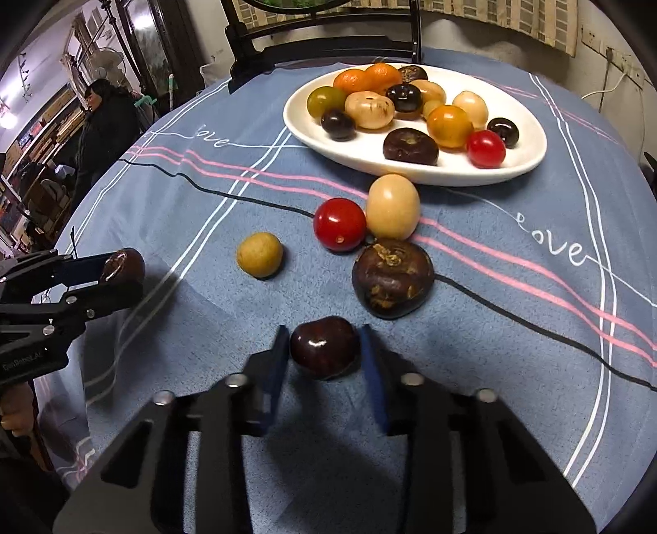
Q: Pick the farther one: the red tomato seen at [338, 224] or the small glossy dark fruit seen at [324, 347].
A: The red tomato
Q: How far away from the viewer does the yellow round fruit seen at [259, 254] sit? Measure in centimeters. Roughly is fine.
A: 14 centimeters
Q: The beige fruit seen at [392, 206] vs point [220, 162]: is the first one nearer the camera?
A: Yep
